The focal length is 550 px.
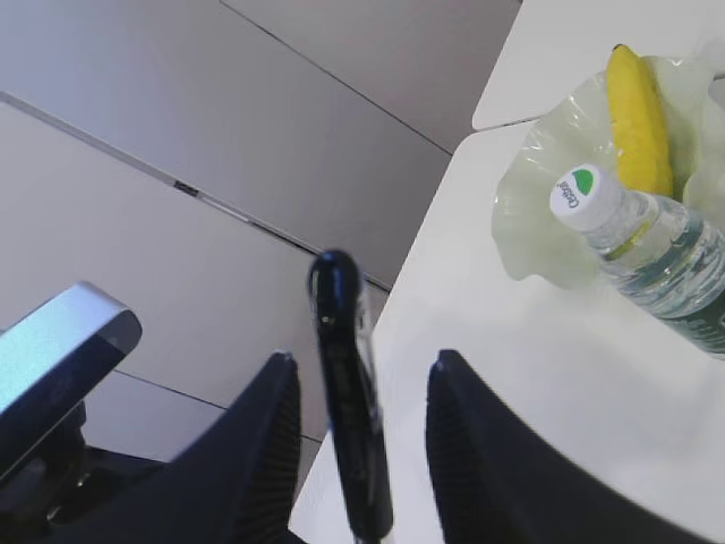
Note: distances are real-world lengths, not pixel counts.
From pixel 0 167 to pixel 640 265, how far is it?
1.139 m

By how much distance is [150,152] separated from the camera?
1.148 m

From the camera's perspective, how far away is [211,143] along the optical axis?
1201 mm

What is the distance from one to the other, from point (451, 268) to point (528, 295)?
0.151m

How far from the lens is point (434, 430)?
0.357 ft

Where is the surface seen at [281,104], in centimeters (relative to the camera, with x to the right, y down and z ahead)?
(-19.0, -33.3, 127.3)

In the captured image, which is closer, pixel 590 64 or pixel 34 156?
pixel 590 64

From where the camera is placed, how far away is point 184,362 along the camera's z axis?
1259 millimetres

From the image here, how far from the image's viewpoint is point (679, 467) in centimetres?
35.9

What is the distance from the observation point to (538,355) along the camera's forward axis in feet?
1.649

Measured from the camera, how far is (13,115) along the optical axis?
1047 mm

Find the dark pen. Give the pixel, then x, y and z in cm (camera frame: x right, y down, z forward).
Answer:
(344, 384), at (-0.3, 2.3, 9.6)

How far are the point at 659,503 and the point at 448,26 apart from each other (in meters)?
1.288

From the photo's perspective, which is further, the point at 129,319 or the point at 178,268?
the point at 178,268

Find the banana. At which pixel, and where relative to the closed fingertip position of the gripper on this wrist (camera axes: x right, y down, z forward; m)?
(639,119), offset (0.228, -0.133, 0.340)

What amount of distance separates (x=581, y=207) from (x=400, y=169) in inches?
45.92

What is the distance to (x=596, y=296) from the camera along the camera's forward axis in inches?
18.76

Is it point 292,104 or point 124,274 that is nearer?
point 124,274

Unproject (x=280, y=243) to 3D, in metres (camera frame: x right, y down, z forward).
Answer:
(-0.195, -0.018, 1.287)
